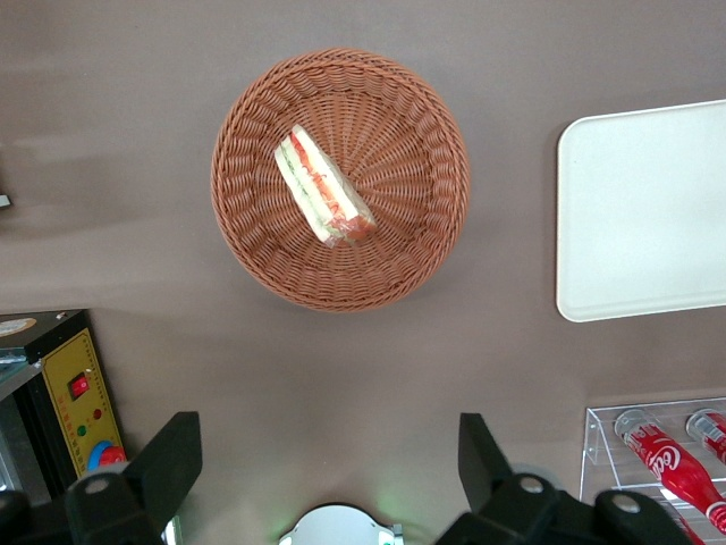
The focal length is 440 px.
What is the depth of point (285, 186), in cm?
53.7
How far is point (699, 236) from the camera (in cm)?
57.5
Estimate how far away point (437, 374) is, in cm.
63.4
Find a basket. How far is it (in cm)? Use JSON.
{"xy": [421, 245], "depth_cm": 54.7}
